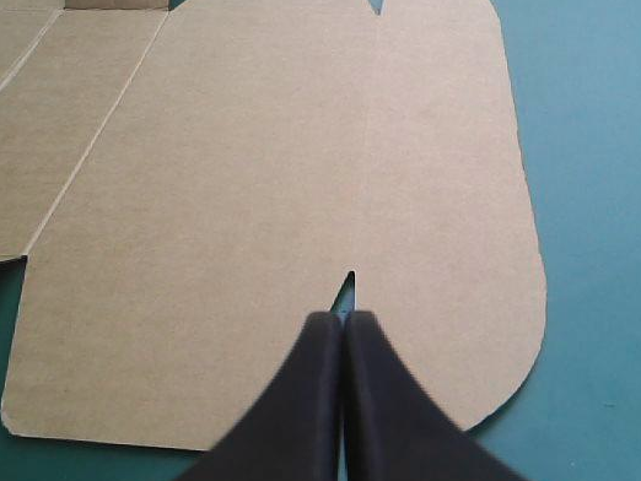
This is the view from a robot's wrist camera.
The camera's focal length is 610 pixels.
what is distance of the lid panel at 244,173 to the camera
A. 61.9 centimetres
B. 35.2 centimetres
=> B
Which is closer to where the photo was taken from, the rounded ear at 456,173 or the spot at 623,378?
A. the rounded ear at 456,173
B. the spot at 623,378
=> B
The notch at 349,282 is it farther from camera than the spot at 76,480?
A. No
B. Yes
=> B
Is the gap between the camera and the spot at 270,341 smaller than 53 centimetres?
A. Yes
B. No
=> A
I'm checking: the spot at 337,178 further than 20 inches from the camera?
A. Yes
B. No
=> B
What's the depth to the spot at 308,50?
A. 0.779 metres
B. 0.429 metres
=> B
